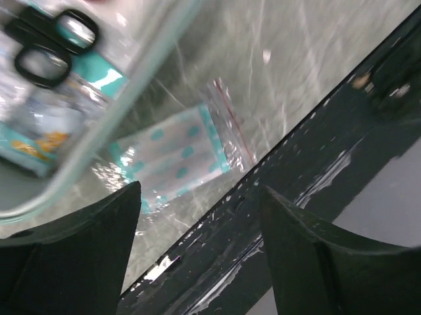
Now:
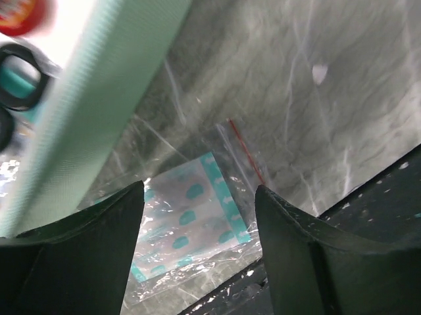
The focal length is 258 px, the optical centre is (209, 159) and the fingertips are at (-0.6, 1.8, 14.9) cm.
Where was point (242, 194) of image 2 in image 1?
[224, 133]
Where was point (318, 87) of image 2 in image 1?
[266, 65]
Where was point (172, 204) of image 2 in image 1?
[177, 141]
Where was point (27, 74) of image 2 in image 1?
[87, 33]
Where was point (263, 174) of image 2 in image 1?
[237, 120]
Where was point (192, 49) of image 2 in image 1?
[193, 32]
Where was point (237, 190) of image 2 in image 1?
[221, 131]
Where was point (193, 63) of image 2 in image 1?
[194, 42]
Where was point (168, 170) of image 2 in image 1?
[173, 115]
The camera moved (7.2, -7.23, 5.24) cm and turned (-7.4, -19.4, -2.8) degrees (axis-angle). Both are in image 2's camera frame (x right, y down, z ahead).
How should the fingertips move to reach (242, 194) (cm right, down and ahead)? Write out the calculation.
In image 1: (224, 133)
Lens distortion: small
Corrected for the turn = (224, 133) rotated by (7.4, 19.4, 2.8) degrees = (321, 98)
Disparity in y = 98 - 194 = -96 px
Pixels from centre = 98 - 159 = -61 px
Depth = (focal length × move down - pixels from centre × move ahead) / disparity = (258 × (-7.23) - (-61) × 5.24) / (-96) = (-1865.34 - (-319.64)) / (-96) = -1545.7 / (-96) = 16.1 cm
Right of the camera = (x - centre x) × depth / focal length = (242 - 209) × 16.1 / 258 = 2.1 cm
Down from the camera = (y - centre y) × depth / focal length = (194 - 159) × 16.1 / 258 = 2.2 cm
From the fingertips = (right, down, depth) - fingertips = (2.1, 2.2, 16.1) - (-0.6, 1.8, 14.9) = (2.7, 0.4, 1.2) cm
Would closing now pinch that exact spot? maybe
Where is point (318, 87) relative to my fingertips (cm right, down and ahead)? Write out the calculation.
In image 1: (266, 65)
Lens distortion: small
Corrected for the turn = (266, 65) rotated by (7.4, 19.4, 2.8) degrees = (384, 12)
Disparity in y = 12 - 87 = -75 px
Pixels from centre = 12 - 159 = -147 px
Depth = (focal length × move down - pixels from centre × move ahead) / disparity = (258 × (-7.23) - (-147) × 5.24) / (-75) = (-1865.34 - (-770.28)) / (-75) = -1095.06 / (-75) = 14.6 cm
Right of the camera = (x - centre x) × depth / focal length = (318 - 209) × 14.6 / 258 = 6.2 cm
Down from the camera = (y - centre y) × depth / focal length = (87 - 159) × 14.6 / 258 = -4.1 cm
From the fingertips = (right, down, depth) - fingertips = (6.2, -4.1, 14.6) - (-0.6, 1.8, 14.9) = (6.8, -5.9, -0.3) cm
Would closing now pinch that exact spot? no
